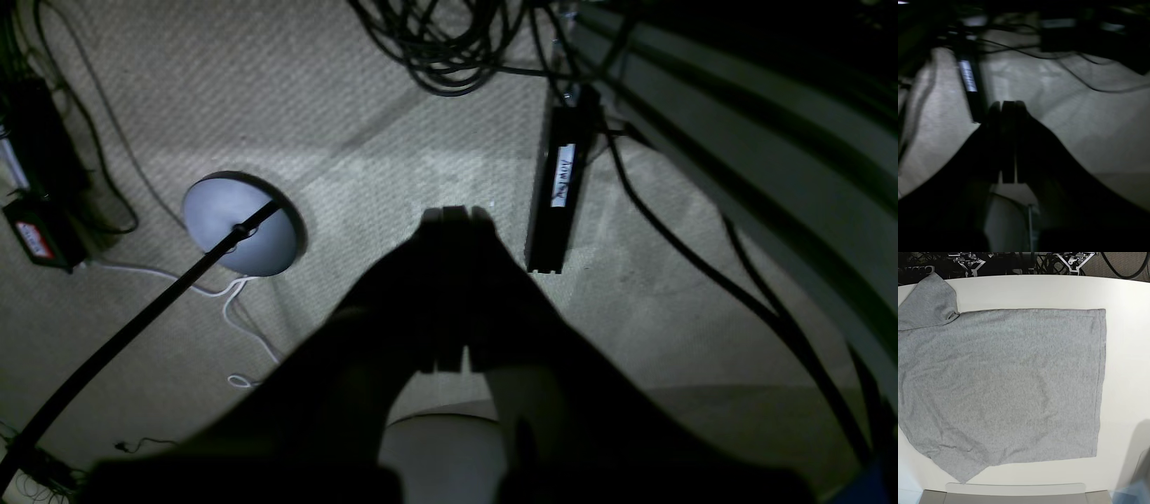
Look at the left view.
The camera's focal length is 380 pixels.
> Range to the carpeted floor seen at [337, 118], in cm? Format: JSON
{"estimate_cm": 69.1}
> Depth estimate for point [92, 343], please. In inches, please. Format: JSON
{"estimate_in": 43.3}
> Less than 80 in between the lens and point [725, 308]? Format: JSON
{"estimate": true}
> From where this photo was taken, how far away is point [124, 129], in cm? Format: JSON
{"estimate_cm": 73.0}
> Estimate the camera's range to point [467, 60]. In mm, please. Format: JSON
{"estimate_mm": 614}
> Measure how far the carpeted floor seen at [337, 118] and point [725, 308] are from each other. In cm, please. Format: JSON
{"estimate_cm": 92.2}
